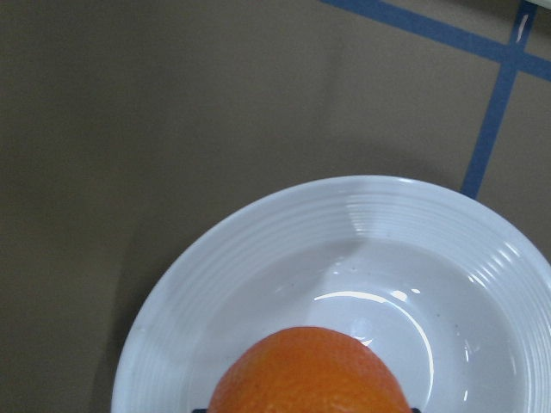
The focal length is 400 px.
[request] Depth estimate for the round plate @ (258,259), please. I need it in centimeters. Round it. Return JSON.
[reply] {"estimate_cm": 18}
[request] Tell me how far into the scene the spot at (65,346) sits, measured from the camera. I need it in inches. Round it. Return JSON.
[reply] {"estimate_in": 8}
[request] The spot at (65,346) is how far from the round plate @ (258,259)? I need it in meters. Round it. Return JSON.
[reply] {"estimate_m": 0.11}
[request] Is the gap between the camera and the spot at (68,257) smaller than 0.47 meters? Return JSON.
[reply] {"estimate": true}
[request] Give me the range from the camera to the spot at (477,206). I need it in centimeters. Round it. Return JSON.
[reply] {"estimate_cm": 18}
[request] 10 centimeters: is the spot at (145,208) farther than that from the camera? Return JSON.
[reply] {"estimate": true}
